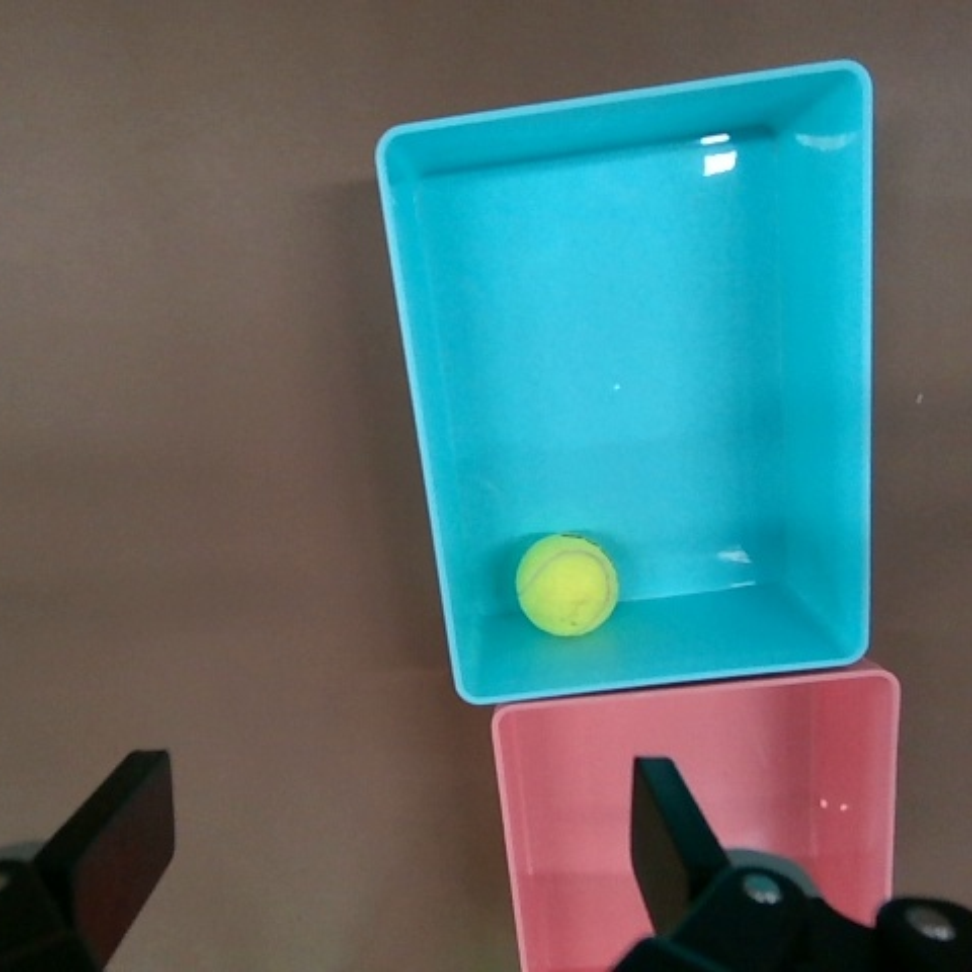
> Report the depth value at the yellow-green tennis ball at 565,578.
49.3 cm
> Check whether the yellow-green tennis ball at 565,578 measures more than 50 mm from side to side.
yes
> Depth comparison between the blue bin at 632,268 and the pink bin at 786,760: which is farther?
the pink bin
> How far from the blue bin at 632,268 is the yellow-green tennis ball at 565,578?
19.9 cm
